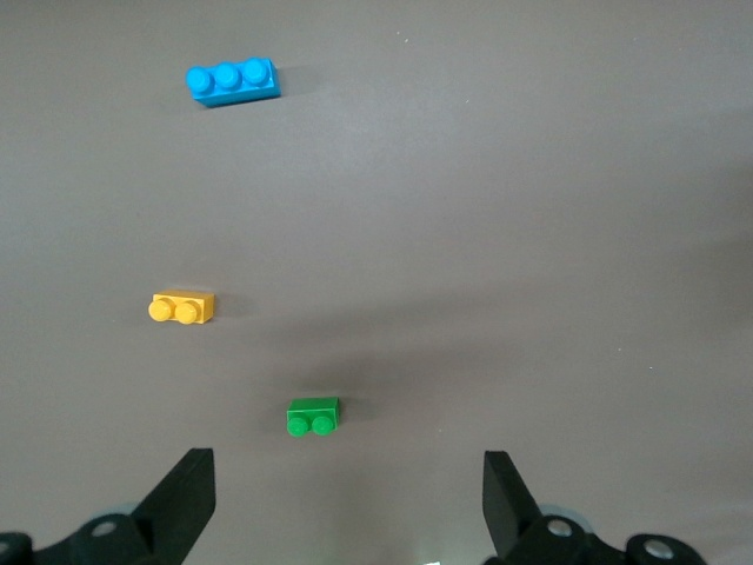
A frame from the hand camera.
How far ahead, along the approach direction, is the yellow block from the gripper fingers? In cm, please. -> 38.6 cm
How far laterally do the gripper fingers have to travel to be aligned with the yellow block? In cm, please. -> Left by 22.4 cm
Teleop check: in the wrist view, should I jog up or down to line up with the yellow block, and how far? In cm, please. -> Up by 0.5 cm
